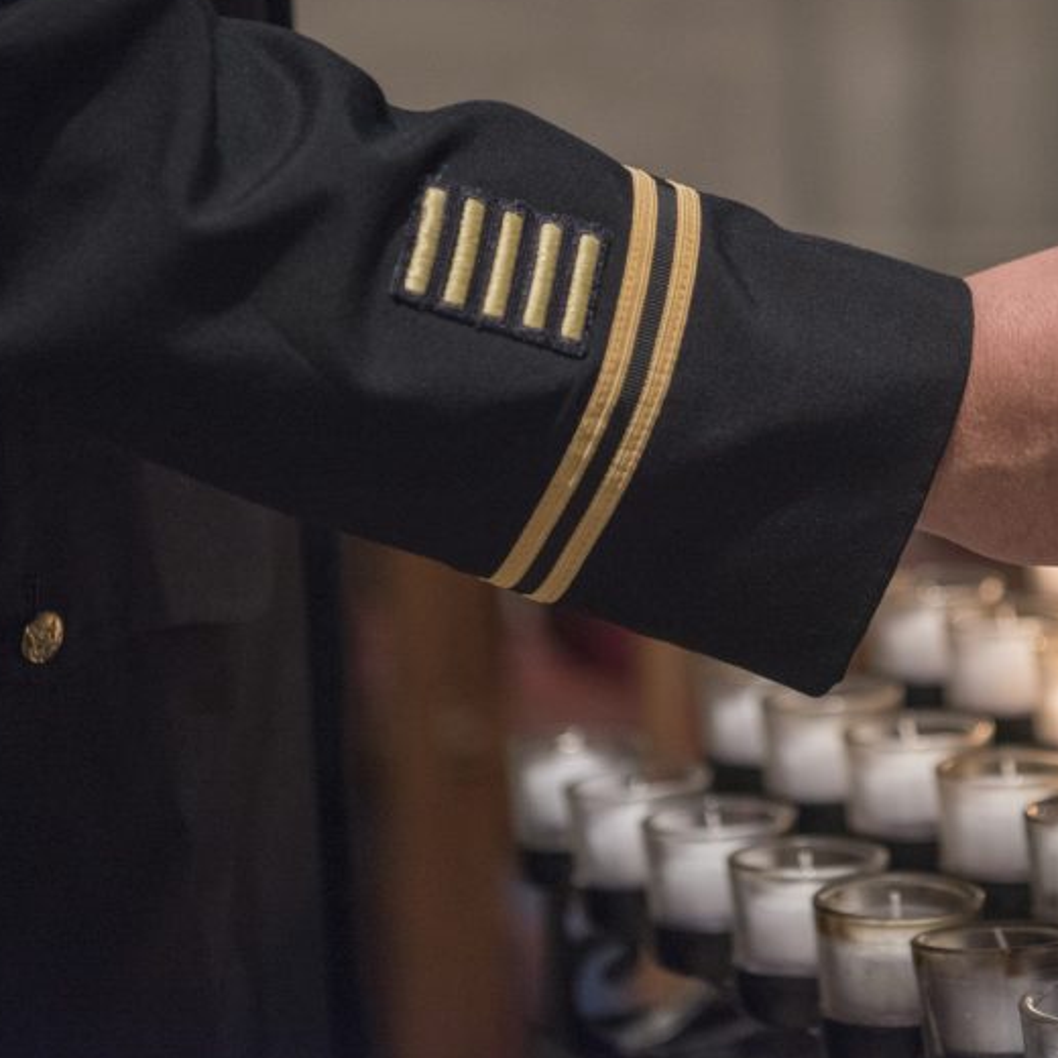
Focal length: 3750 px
- How far into the scene is the gold stripe on sleeve located at x=597, y=391, counting from the camera?
- About 1.049 m.
- I'd like the distance from the camera to the embroidered insignia located at x=501, y=267.
- About 1.052 m.
- Relative to the camera, is the spot at x=973, y=367 farther off than the spot at x=965, y=792?
- Nope.
- Could you work out the distance between the embroidered insignia located at x=501, y=267 and the gold stripe on sleeve located at x=597, y=391?
- About 0.044 m.
- Distance of the spot at x=161, y=353 from the lens?
- About 1.021 m.
- Estimate how far from the lens the spot at x=904, y=391 is.
- About 1.062 m.
